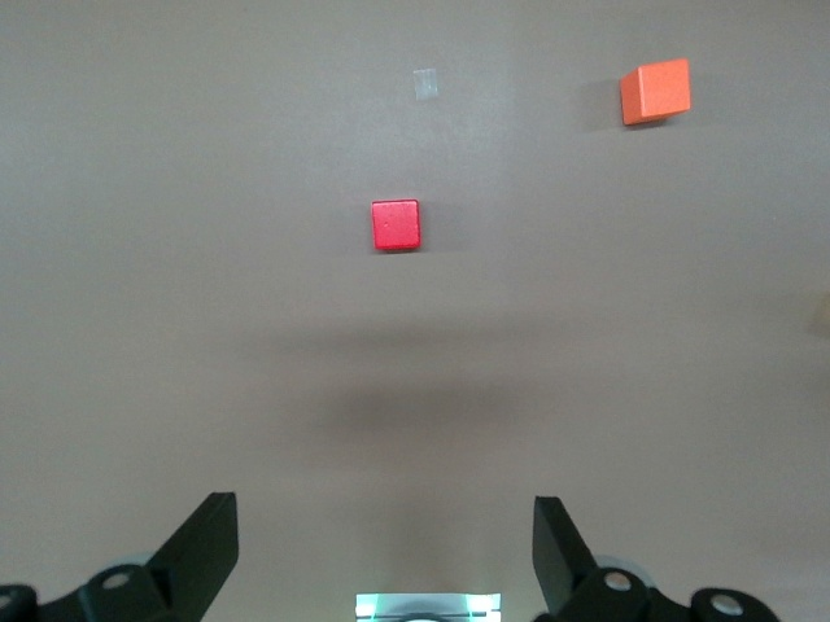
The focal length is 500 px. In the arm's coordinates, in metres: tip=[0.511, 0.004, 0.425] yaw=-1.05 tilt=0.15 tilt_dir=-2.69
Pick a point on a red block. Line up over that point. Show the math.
Red block: pixel (396, 220)
Where the gripper would land: (413, 283)
Error right in the image: about -0.016 m
Error up in the image: about 0.075 m
Image right, in the arm's axes = (cos(yaw), sin(yaw)) = (cos(-1.05), sin(-1.05)) = (0.498, -0.867)
Image up, in the arm's axes = (-sin(yaw), cos(yaw)) = (0.867, 0.498)
Move = error right * image right + error up * image up = -0.016 * (0.498, -0.867) + 0.075 * (0.867, 0.498) = (0.057, 0.051) m
Goal = tip + move = (0.511, 0.004) + (0.057, 0.051) = (0.568, 0.055) m
Distance to move = sqrt(0.057^2 + 0.051^2) = 0.076 m
Already lined up (within 0.02 m)? 0.076 >= 0.02, so no
